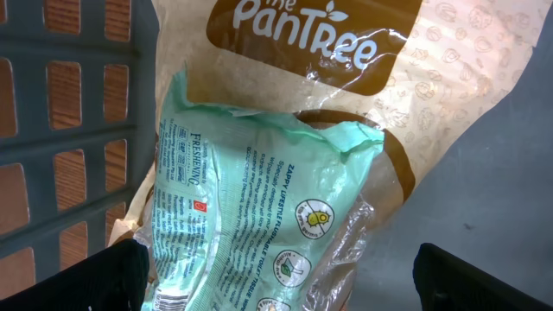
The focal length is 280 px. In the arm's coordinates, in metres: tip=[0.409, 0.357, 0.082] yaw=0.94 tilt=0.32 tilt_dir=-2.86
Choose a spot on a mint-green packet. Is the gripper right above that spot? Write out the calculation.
Mint-green packet: pixel (258, 215)
Where the gripper would land: (274, 255)
Error right in the picture ≈ -0.006 m
Error up in the picture ≈ 0.014 m
Picture right, in the arm's axes = (cos(yaw), sin(yaw)) = (cos(0.94), sin(0.94)) = (0.590, 0.808)
Picture up, in the arm's axes = (-sin(yaw), cos(yaw)) = (-0.808, 0.590)
Move = error right · picture right + error up · picture up = -0.006 · (0.590, 0.808) + 0.014 · (-0.808, 0.590) = (-0.015, 0.003) m
Target = tip + move = (0.409, 0.357) + (-0.015, 0.003) = (0.394, 0.360) m
Distance to move = √((-0.015)² + 0.003²) = 0.015 m
Lined up (within 0.02 m)? 0.015 < 0.02, so yes
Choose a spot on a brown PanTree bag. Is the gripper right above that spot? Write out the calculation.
Brown PanTree bag: pixel (433, 103)
Where the gripper would land: (274, 255)
Error right in the picture ≈ 0.050 m
Error up in the picture ≈ 0.050 m
Picture right, in the arm's axes = (cos(yaw), sin(yaw)) = (cos(0.94), sin(0.94)) = (0.590, 0.808)
Picture up, in the arm's axes = (-sin(yaw), cos(yaw)) = (-0.808, 0.590)
Move = error right · picture right + error up · picture up = 0.050 · (0.590, 0.808) + 0.050 · (-0.808, 0.590) = (-0.011, 0.070) m
Target = tip + move = (0.409, 0.357) + (-0.011, 0.070) = (0.398, 0.427) m
Distance to move = √((-0.011)² + 0.070²) = 0.071 m
Lined up (within 0.02 m)? 0.071 ≥ 0.02, so no
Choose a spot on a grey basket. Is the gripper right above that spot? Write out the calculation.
Grey basket: pixel (78, 137)
Where the gripper would land: (274, 255)
Error right in the picture ≈ -0.089 m
Error up in the picture ≈ 0.033 m
Picture right, in the arm's axes = (cos(yaw), sin(yaw)) = (cos(0.94), sin(0.94)) = (0.590, 0.808)
Picture up, in the arm's axes = (-sin(yaw), cos(yaw)) = (-0.808, 0.590)
Move = error right · picture right + error up · picture up = -0.089 · (0.590, 0.808) + 0.033 · (-0.808, 0.590) = (-0.079, -0.052) m
Target = tip + move = (0.409, 0.357) + (-0.079, -0.052) = (0.330, 0.305) m
Distance to move = √((-0.079)² + (-0.052)²) = 0.095 m
Lined up (within 0.02 m)? 0.095 ≥ 0.02, so no
